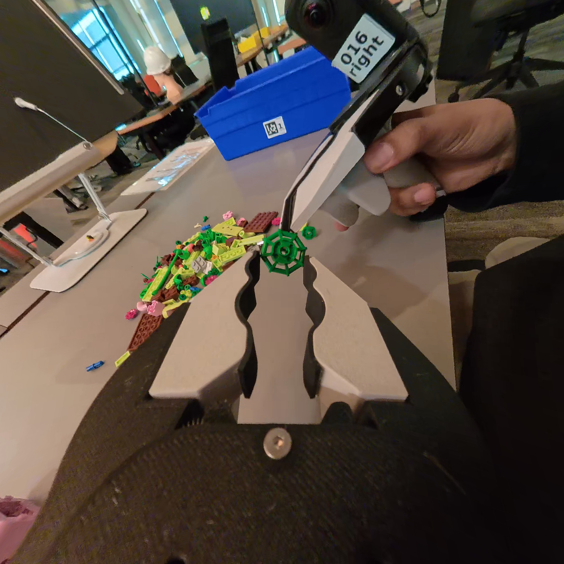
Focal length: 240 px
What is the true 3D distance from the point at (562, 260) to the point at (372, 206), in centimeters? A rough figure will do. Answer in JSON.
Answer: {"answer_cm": 13}
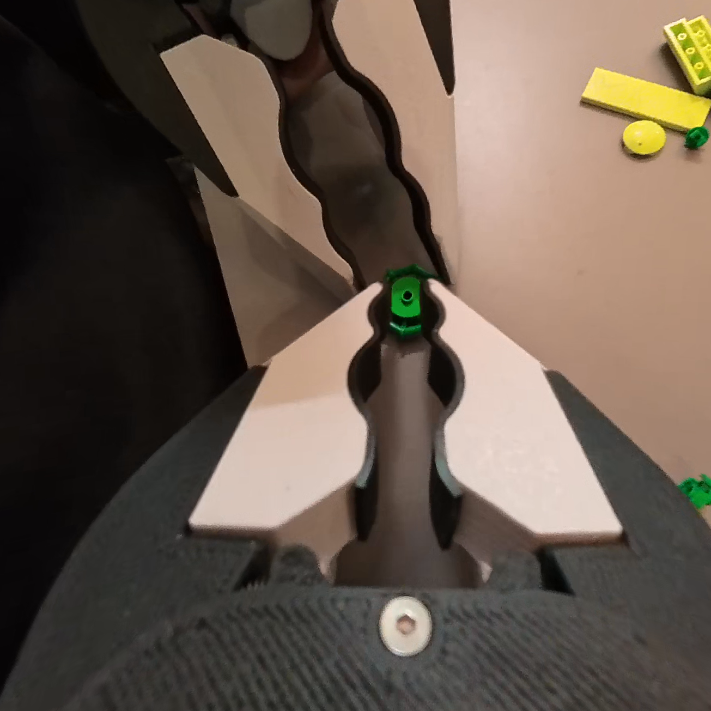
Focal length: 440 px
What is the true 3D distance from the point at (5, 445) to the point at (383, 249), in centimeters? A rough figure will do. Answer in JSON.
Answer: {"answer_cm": 15}
